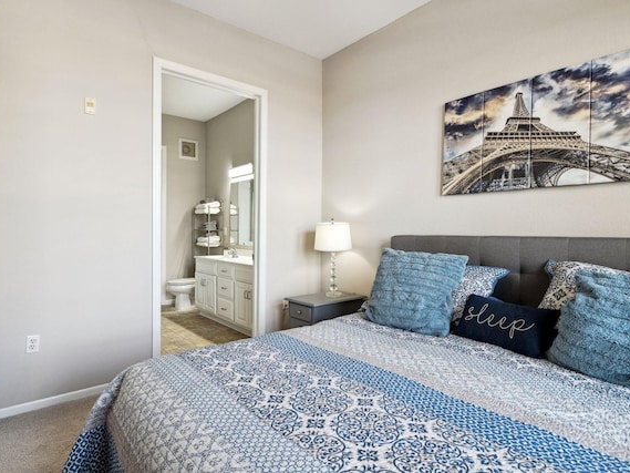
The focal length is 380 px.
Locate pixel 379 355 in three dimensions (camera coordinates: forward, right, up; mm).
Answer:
(1636, 275, -510)

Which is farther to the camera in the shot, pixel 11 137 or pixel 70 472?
pixel 11 137

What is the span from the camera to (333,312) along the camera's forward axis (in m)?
3.02

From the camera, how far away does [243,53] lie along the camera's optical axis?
10.3 feet

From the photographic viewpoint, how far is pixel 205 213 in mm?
5303

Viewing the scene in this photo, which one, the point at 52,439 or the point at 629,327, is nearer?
the point at 629,327

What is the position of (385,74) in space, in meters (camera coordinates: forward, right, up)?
(3.11, 0.58, 1.32)

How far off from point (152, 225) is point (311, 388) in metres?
1.90

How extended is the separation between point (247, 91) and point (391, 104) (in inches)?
47.0

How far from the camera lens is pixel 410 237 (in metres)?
2.82

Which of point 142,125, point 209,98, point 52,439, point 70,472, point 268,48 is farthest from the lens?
point 209,98

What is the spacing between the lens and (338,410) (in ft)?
3.68

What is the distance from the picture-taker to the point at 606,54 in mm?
1975

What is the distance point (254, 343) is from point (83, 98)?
1.93m

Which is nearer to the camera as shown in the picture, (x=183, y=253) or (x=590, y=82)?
(x=590, y=82)

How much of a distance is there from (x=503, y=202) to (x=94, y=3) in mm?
2890

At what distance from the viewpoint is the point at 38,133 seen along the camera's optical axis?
2.23 metres

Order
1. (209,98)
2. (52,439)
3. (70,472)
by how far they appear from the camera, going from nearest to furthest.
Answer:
(70,472)
(52,439)
(209,98)

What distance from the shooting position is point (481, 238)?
7.86 feet

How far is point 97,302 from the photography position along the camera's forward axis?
8.14 feet

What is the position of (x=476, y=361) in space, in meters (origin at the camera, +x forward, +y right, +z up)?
(1.57, 0.66, -0.51)

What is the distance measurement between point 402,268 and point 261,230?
1.49 m

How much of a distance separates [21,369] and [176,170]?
352cm
